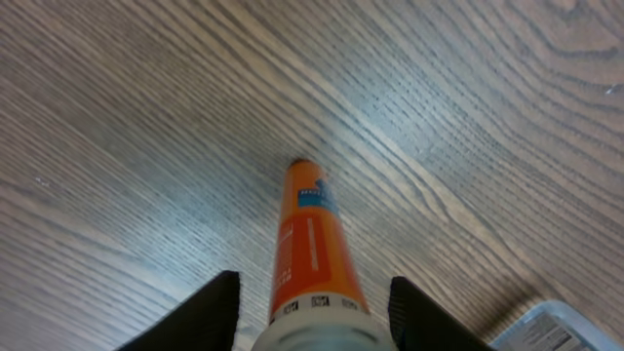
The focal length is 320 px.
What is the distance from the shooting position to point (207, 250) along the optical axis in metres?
0.204

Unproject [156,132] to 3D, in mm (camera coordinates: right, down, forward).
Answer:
(-90, -25, 181)

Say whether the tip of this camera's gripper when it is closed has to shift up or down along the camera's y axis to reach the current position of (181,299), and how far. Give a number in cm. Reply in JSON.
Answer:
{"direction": "down", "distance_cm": 5.0}

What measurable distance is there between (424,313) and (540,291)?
21.8 centimetres

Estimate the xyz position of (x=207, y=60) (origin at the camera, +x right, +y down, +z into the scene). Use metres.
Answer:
(-0.057, -0.063, 0.171)

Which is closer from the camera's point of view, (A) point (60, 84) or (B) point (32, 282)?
(A) point (60, 84)

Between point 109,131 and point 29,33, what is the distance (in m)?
0.060

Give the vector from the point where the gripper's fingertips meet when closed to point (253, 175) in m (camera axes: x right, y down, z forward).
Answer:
(-0.035, -0.035, 0.096)

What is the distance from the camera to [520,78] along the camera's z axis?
0.181 meters

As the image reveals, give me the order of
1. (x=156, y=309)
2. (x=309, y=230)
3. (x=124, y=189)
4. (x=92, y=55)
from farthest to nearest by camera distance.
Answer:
(x=156, y=309) > (x=124, y=189) > (x=92, y=55) > (x=309, y=230)

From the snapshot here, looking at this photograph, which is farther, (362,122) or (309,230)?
(362,122)

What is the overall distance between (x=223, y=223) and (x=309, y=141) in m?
0.075

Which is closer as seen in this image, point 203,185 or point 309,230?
point 309,230

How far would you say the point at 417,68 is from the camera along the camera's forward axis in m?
0.177

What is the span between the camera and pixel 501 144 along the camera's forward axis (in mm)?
193

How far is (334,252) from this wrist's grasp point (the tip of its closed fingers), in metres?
0.013

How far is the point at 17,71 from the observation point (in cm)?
16.8

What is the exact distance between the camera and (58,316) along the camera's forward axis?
21.4 cm

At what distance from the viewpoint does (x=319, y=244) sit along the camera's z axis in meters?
0.101

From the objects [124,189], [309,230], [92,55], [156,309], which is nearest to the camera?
[309,230]

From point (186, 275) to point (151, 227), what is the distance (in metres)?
0.039

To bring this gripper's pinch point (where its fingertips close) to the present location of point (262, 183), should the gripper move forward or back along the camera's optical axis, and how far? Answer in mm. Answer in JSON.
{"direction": "forward", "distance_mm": 98}

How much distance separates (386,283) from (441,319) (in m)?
0.161

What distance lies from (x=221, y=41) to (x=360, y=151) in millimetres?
98

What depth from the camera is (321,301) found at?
0.242 ft

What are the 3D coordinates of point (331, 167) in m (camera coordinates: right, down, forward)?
(0.011, -0.006, 0.192)

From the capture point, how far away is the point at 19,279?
0.205 metres
